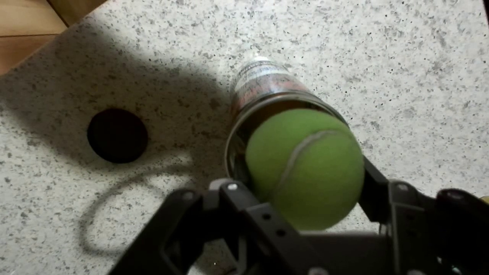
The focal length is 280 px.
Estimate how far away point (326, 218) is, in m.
0.139
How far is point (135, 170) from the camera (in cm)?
40.6
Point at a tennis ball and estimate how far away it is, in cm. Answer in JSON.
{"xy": [305, 164], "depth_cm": 13.4}
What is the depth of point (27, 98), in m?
0.363
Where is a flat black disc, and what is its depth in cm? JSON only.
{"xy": [117, 135], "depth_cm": 37.8}
